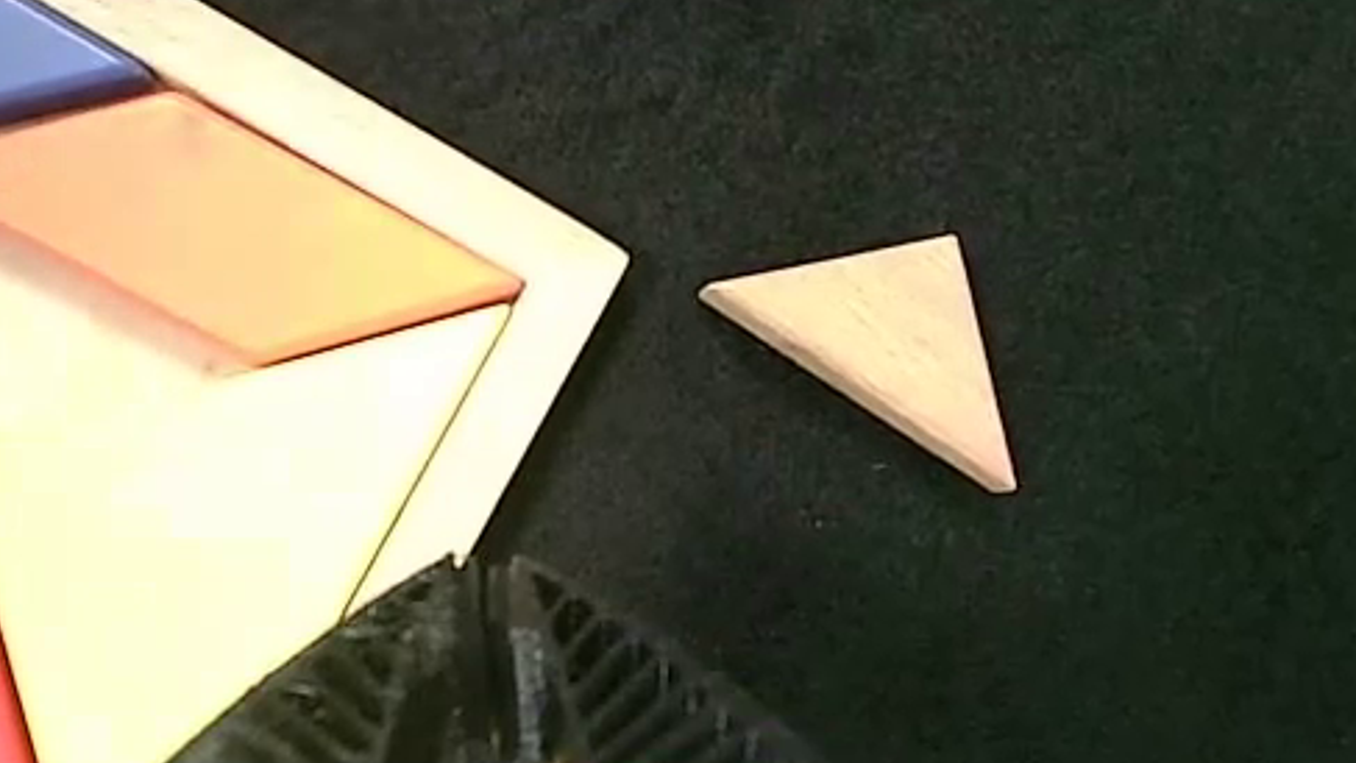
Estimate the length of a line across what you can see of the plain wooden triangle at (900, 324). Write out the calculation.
Physical span ≈ 2.5 cm
Endpoints: (851, 399), (956, 241)
Span in pixels = √((956 - 851)² + (399 - 241)²) = 190 px
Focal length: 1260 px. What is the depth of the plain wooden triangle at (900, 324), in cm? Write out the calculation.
Depth = focal length × physical span / span in pixels = 1260 × 2.5 / 190 = 16.6 cm
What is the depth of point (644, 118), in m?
0.173
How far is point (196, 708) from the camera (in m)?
0.158
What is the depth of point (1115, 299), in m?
0.179
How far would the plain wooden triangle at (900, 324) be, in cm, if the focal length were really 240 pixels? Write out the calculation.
Depth = focal length × physical span / span in pixels = 240 × 2.5 / 190 = 3.2 cm
